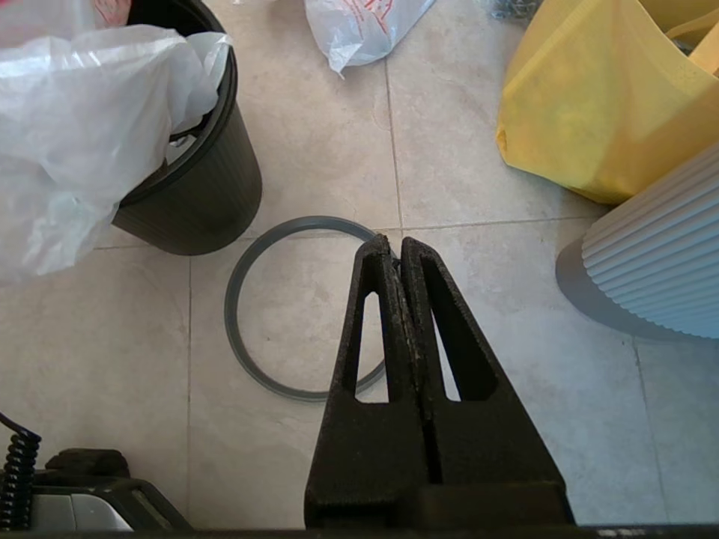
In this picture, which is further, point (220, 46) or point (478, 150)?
point (478, 150)

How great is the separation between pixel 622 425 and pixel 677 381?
9.8 cm

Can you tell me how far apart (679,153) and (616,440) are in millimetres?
372

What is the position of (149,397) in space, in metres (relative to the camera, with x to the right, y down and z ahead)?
(-0.275, 0.168, 0.626)

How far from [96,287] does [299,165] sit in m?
0.324

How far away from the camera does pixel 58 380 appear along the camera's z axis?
2.068 ft

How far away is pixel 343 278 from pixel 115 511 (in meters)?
0.375

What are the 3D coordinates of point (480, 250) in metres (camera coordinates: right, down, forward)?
(0.168, -0.026, 0.664)

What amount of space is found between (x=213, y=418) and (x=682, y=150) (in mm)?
610

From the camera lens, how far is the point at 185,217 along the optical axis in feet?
1.690

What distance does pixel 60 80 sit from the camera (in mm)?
316

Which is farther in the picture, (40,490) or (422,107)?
(422,107)

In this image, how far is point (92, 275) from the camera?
25.48 inches

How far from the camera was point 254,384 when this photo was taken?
0.630 meters

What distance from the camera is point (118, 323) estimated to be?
0.645 metres

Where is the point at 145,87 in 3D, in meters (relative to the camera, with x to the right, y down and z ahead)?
(-0.159, -0.136, 0.356)

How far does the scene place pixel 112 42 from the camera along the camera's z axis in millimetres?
331

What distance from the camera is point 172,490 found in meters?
0.604

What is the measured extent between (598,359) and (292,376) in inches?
16.15

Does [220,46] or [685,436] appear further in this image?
[685,436]

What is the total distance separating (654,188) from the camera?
0.458 metres
